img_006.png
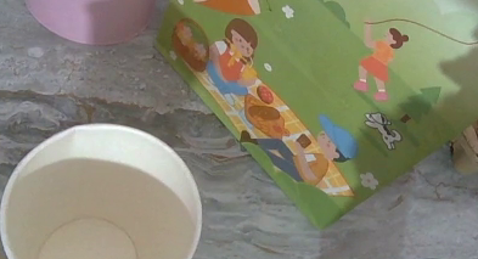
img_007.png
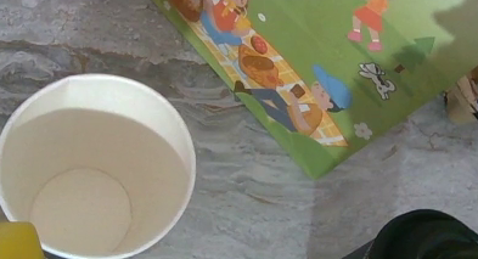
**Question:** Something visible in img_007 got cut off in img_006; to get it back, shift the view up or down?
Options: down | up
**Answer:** down

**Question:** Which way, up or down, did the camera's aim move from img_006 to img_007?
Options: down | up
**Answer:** down

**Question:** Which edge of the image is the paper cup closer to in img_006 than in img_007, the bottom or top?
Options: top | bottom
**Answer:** bottom

